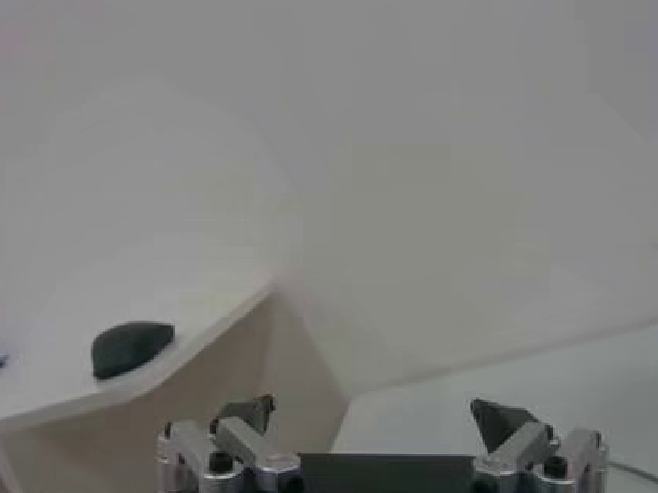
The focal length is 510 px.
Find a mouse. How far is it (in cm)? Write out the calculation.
Location: (127, 345)
Edge pixels: (91, 360), (172, 328)
Size in pixels = sqrt((172 - 91)^2 + (360 - 328)^2) = 87 px
Actual size ≈ 8.8 cm
Depth = focal length * actual size / size in pixels = 510 * 8.8 / 87 = 51.6 cm
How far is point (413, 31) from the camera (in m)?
0.619
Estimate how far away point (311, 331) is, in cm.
76.3
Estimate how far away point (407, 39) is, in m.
0.623
